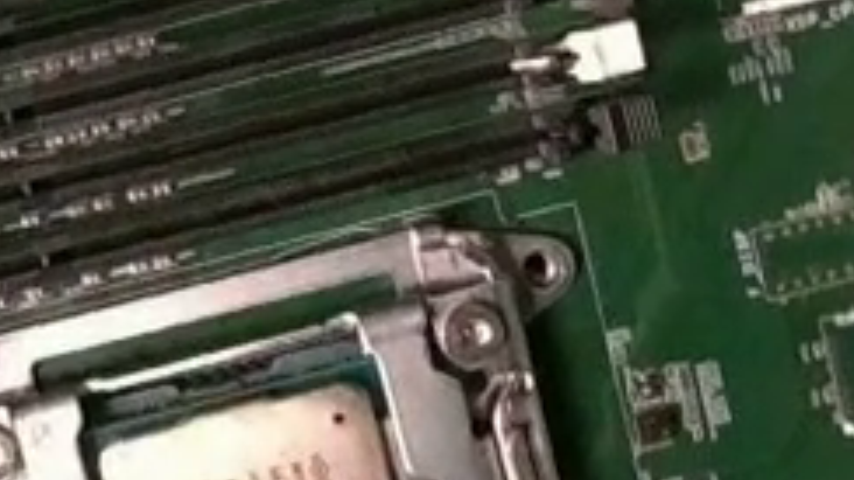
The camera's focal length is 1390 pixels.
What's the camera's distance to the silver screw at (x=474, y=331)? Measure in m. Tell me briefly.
Depth: 0.191 m.
